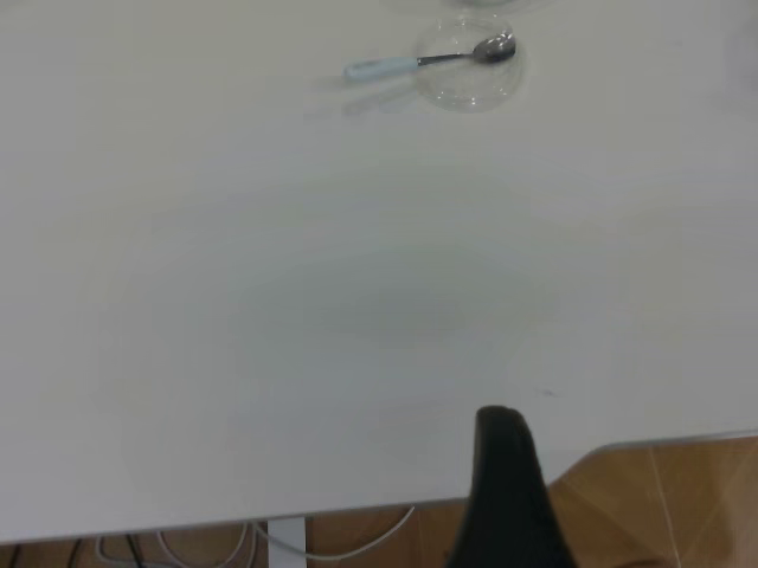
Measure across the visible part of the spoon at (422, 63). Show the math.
Actual size ~ 13.3 cm
Opposite edges: (348, 79), (515, 44)
Apparent size = sqrt((515 - 348)**2 + (79 - 44)**2) = 171 px
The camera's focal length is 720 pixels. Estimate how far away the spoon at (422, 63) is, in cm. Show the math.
Distance = focal length * actual size / apparent size = 720 * 13.3 / 171 = 56.0 cm
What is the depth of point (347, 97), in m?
0.564
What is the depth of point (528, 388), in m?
0.461
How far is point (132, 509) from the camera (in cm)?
44.4
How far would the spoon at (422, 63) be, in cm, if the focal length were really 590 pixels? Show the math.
Distance = focal length * actual size / apparent size = 590 * 13.3 / 171 = 45.9 cm
